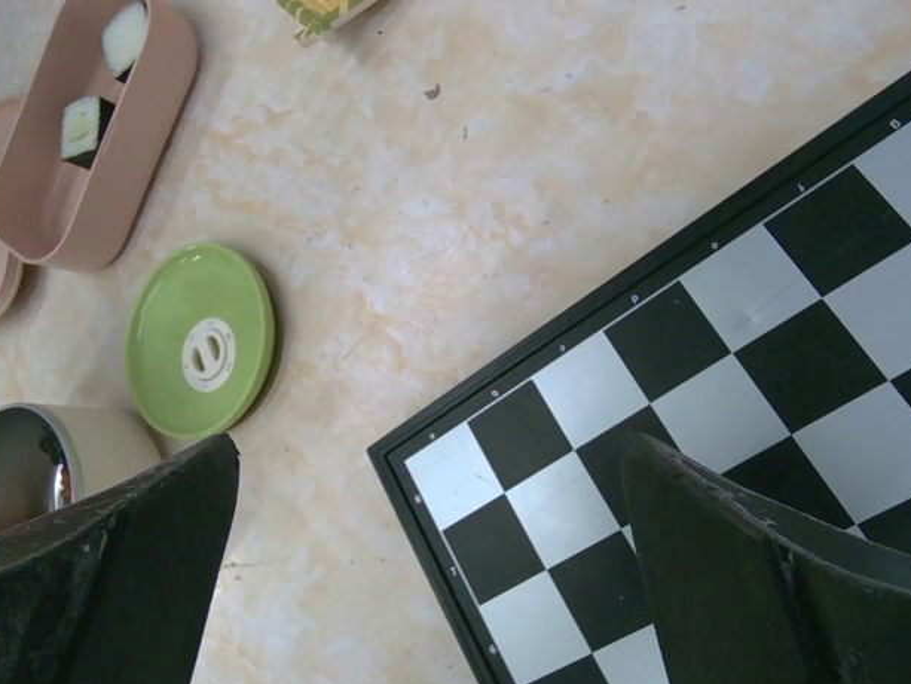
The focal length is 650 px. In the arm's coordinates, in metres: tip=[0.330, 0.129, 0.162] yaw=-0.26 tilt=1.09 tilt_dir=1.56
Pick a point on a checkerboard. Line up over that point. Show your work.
Checkerboard: at (837, 350)
Going straight down, the gripper lands at: (568, 457)
Offset right in the picture ≈ 0.099 m
Offset up in the picture ≈ 0.037 m
Picture right, in the arm's axes = (cos(yaw), sin(yaw)) = (cos(-0.26), sin(-0.26)) = (0.966, -0.257)
Picture up, in the arm's axes = (-sin(yaw), cos(yaw)) = (0.257, 0.966)
Move = offset right × picture right + offset up × picture up = 0.099 × (0.966, -0.257) + 0.037 × (0.257, 0.966) = (0.105, 0.010) m
New position = tip + move = (0.330, 0.129) + (0.105, 0.010) = (0.435, 0.139) m
Distance to move = √(0.105² + 0.010²) = 0.105 m
Lined up before the move (within 0.02 m)? 0.105 ≥ 0.02, so no
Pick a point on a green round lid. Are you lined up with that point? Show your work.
Green round lid: at (202, 320)
Going straight down, the gripper lands at: (568, 457)
Offset right in the picture ≈ -0.220 m
Offset up in the picture ≈ 0.081 m
Picture right, in the arm's axes = (cos(yaw), sin(yaw)) = (cos(-0.26), sin(-0.26)) = (0.966, -0.257)
Picture up, in the arm's axes = (-sin(yaw), cos(yaw)) = (0.257, 0.966)
Move = offset right × picture right + offset up × picture up = -0.220 × (0.966, -0.257) + 0.081 × (0.257, 0.966) = (-0.192, 0.135) m
New position = tip + move = (0.330, 0.129) + (-0.192, 0.135) = (0.138, 0.264) m
Distance to move = √((-0.192)² + 0.135²) = 0.235 m
Lined up (within 0.02 m)? 0.235 ≥ 0.02, so no
